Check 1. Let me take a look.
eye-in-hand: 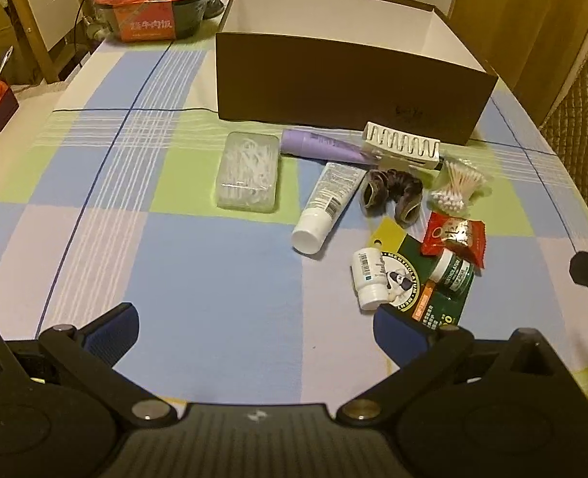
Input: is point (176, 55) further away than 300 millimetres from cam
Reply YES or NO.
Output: YES
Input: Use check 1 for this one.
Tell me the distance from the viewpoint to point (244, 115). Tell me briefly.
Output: 415 millimetres.
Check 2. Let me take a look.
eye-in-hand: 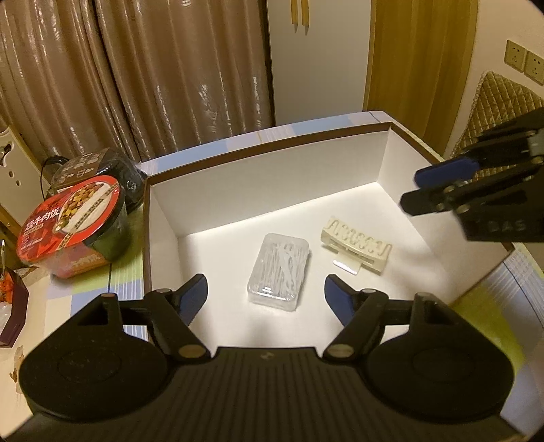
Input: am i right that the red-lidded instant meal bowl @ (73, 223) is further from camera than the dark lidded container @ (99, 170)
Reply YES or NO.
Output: NO
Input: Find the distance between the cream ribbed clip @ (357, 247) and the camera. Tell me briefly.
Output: Close to 276 millimetres.
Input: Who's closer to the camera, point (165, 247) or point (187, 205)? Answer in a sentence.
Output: Pretty sure it's point (165, 247).
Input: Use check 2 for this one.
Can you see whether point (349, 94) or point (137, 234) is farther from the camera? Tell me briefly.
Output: Point (349, 94).
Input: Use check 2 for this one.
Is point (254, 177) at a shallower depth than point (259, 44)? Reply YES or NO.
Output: YES
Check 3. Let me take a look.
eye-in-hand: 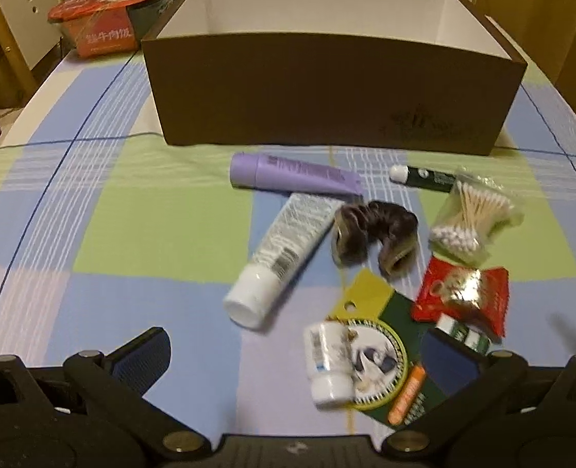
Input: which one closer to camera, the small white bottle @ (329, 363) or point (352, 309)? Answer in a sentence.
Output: The small white bottle @ (329, 363) is closest.
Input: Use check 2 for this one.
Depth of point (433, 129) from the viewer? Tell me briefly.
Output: Roughly 747 millimetres.
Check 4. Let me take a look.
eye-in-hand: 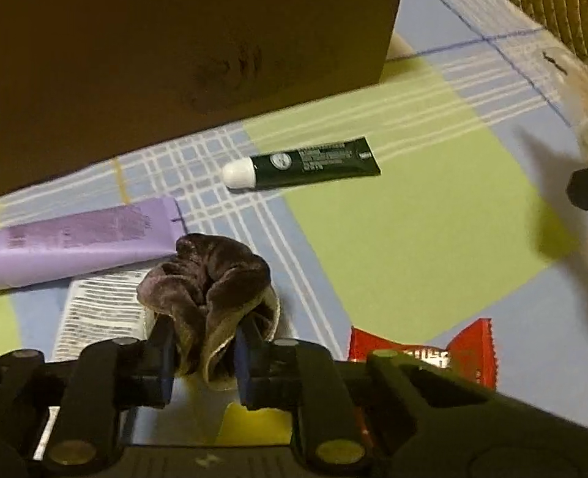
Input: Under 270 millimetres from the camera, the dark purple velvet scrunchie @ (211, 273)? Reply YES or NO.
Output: YES
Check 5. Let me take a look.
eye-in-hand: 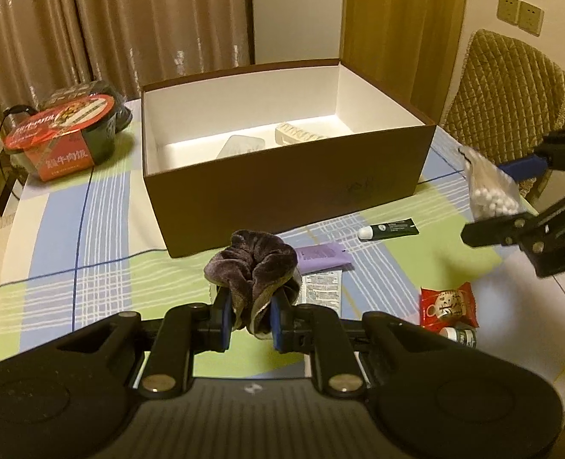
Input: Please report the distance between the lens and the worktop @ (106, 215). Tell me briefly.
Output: 384 millimetres, roughly.
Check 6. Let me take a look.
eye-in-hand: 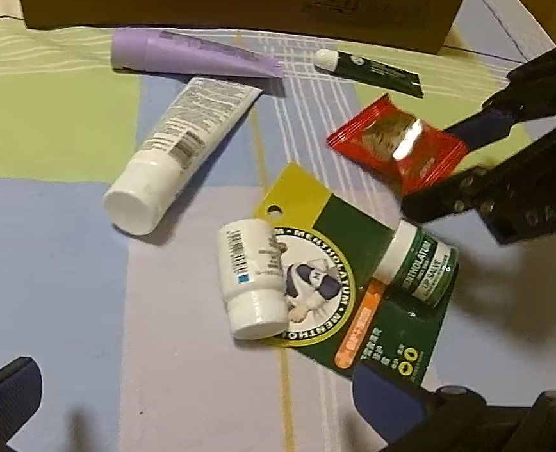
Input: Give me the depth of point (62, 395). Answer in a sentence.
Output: It's roughly 173 millimetres from the lens.
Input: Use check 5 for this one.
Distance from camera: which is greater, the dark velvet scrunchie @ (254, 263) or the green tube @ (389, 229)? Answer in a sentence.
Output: My answer is the green tube.
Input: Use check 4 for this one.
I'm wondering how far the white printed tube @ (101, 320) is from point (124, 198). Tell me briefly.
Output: About 70 millimetres.
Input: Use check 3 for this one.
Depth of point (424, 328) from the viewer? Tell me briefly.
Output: Approximately 248 millimetres.
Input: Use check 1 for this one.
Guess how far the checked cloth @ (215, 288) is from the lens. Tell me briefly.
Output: Approximately 290 millimetres.
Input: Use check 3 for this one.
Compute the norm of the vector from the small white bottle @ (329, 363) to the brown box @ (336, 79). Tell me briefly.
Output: Just about 226 millimetres.
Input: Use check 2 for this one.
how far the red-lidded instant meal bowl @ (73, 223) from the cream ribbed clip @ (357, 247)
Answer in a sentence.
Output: It comes to 357 millimetres.
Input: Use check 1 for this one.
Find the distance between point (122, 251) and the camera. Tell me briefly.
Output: Roughly 297 millimetres from the viewpoint.
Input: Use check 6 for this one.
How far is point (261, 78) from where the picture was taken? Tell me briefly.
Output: 309 millimetres or so.
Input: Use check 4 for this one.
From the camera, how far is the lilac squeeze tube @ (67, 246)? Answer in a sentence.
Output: The lilac squeeze tube @ (67, 246) sits about 182 millimetres away.
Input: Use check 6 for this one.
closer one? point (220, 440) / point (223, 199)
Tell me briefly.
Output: Closer: point (220, 440)
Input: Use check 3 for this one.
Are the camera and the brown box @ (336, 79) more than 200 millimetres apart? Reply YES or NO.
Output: YES
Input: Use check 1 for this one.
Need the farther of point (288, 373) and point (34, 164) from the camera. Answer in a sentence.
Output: Point (34, 164) is the farther one.
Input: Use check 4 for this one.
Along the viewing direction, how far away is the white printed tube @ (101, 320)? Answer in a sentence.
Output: That's 179 millimetres.
